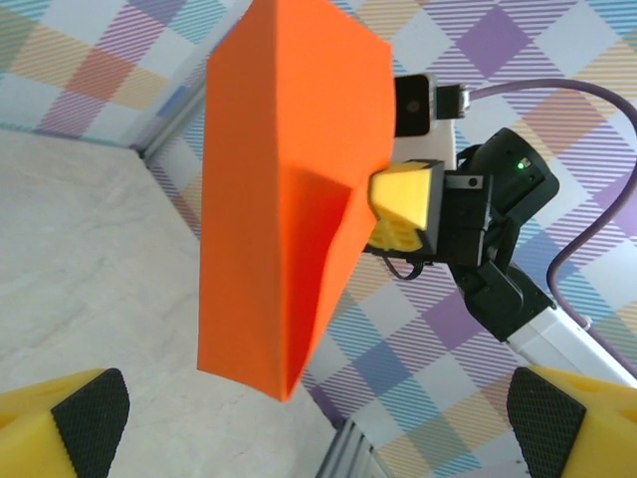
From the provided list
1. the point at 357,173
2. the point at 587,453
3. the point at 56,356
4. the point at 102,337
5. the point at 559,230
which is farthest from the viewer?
the point at 559,230

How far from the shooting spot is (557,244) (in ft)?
2.09

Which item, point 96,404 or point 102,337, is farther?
point 102,337

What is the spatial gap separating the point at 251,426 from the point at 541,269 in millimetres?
532

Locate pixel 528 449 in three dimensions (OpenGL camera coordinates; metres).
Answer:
(0.048, -0.046, -0.086)

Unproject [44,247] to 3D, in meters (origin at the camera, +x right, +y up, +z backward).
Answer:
(-0.348, -0.009, -0.502)

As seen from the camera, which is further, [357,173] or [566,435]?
[357,173]

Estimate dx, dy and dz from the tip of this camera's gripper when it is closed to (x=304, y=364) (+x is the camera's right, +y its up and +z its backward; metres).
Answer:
(-0.004, -0.012, -0.055)

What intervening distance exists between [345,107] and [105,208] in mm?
577

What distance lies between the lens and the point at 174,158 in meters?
0.89

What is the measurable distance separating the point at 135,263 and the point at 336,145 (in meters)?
0.53

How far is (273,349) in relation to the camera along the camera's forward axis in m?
0.15

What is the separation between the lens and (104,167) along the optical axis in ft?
2.34

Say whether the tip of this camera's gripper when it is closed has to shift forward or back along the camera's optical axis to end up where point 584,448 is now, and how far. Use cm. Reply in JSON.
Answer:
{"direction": "back", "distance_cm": 2.4}

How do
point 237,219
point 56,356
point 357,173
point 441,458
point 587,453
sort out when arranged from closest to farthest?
1. point 587,453
2. point 237,219
3. point 357,173
4. point 56,356
5. point 441,458

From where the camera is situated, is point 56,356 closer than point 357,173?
No

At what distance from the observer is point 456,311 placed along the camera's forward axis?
730mm

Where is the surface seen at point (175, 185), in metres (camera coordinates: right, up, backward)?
(-0.316, 0.126, -0.898)

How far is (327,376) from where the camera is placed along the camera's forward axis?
823mm

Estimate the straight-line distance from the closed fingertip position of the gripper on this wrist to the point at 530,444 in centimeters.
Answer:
4.9

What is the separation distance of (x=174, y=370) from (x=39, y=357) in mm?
171

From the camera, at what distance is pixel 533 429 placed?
0.08 metres

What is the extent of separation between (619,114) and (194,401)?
0.75 m

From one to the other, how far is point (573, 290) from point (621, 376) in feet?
1.13

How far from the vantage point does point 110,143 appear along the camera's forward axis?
2.642 ft

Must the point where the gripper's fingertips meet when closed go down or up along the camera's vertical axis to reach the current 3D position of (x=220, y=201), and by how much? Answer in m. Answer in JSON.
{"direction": "up", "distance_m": 0.052}

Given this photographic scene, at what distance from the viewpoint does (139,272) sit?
2.002ft
